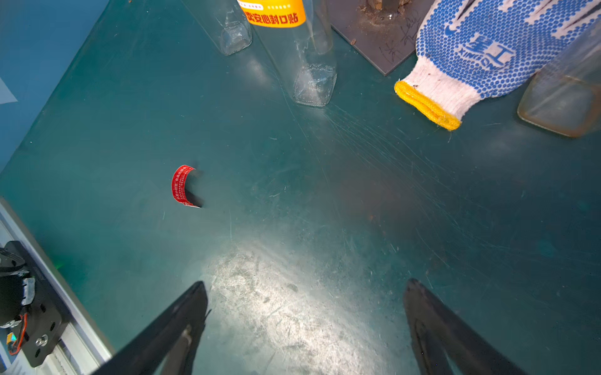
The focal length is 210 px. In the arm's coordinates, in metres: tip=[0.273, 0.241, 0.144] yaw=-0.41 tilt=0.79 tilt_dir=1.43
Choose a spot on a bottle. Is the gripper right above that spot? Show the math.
Bottle: pixel (291, 24)
Spot straight below the gripper: (335, 264)
Error right in the image ≈ -0.017 m
Error up in the image ≈ 0.180 m
Image right, in the arm's axes = (cos(yaw), sin(yaw)) = (cos(-0.41), sin(-0.41)) = (0.917, -0.399)
Image up, in the arm's axes = (-sin(yaw), cos(yaw)) = (0.399, 0.917)
Move = error right * image right + error up * image up = -0.017 * (0.917, -0.399) + 0.180 * (0.399, 0.917) = (0.056, 0.172) m
Goal = tip + move = (0.273, 0.241) + (0.056, 0.172) = (0.329, 0.413) m
Distance to move = sqrt(0.056^2 + 0.172^2) = 0.181 m
Lined up (within 0.02 m)? 0.181 >= 0.02, so no
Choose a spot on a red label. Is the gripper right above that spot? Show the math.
Red label: pixel (178, 182)
Spot straight below the gripper: (335, 264)
Error right in the image ≈ -0.206 m
Error up in the image ≈ 0.091 m
Image right, in the arm's axes = (cos(yaw), sin(yaw)) = (cos(-0.41), sin(-0.41)) = (0.917, -0.399)
Image up, in the arm's axes = (-sin(yaw), cos(yaw)) = (0.399, 0.917)
Move = error right * image right + error up * image up = -0.206 * (0.917, -0.399) + 0.091 * (0.399, 0.917) = (-0.153, 0.166) m
Goal = tip + move = (0.273, 0.241) + (-0.153, 0.166) = (0.120, 0.407) m
Distance to move = sqrt((-0.153)^2 + 0.166^2) = 0.226 m
Lined up (within 0.02 m)? 0.226 >= 0.02, so no
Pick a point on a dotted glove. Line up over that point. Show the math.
Dotted glove: pixel (485, 42)
Spot straight below the gripper: (335, 264)
Error right in the image ≈ 0.169 m
Error up in the image ≈ 0.214 m
Image right, in the arm's axes = (cos(yaw), sin(yaw)) = (cos(-0.41), sin(-0.41)) = (0.917, -0.399)
Image up, in the arm's axes = (-sin(yaw), cos(yaw)) = (0.399, 0.917)
Move = error right * image right + error up * image up = 0.169 * (0.917, -0.399) + 0.214 * (0.399, 0.917) = (0.240, 0.129) m
Goal = tip + move = (0.273, 0.241) + (0.240, 0.129) = (0.513, 0.370) m
Distance to move = sqrt(0.240^2 + 0.129^2) = 0.272 m
Lined up before the move (within 0.02 m)? 0.272 >= 0.02, so no
